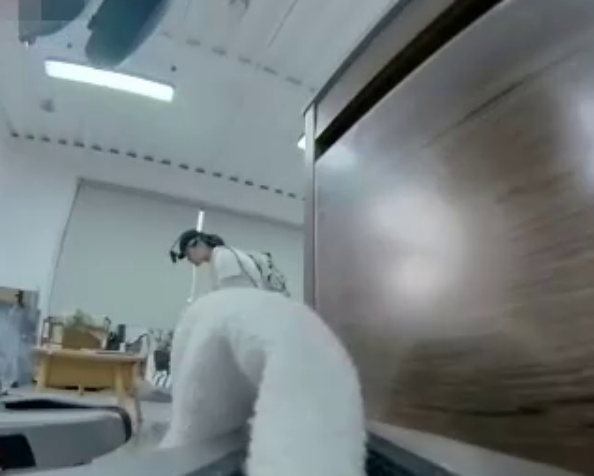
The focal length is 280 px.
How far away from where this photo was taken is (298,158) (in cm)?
385.4

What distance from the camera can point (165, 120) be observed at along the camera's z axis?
10.434 feet

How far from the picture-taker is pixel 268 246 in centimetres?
465.8

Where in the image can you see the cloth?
[278,433]

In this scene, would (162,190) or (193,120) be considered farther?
(162,190)

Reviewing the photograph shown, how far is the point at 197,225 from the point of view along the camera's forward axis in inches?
168.68

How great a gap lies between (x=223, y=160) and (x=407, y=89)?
401.5 centimetres

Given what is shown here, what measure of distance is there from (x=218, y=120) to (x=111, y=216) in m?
2.048

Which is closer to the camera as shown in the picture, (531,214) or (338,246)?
(531,214)

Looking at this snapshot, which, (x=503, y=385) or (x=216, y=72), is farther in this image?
(x=216, y=72)

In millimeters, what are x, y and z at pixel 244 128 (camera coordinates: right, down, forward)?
(-632, -1319, 3333)

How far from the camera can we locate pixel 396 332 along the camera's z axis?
0.505 ft

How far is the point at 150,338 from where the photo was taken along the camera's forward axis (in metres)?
3.303

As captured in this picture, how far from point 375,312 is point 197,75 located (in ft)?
10.294

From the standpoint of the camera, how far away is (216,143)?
359.2cm

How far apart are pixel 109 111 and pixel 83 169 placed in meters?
1.064

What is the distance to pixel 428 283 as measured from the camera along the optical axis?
0.142m

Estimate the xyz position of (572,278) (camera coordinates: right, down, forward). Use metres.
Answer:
(0.106, 0.012, 0.080)
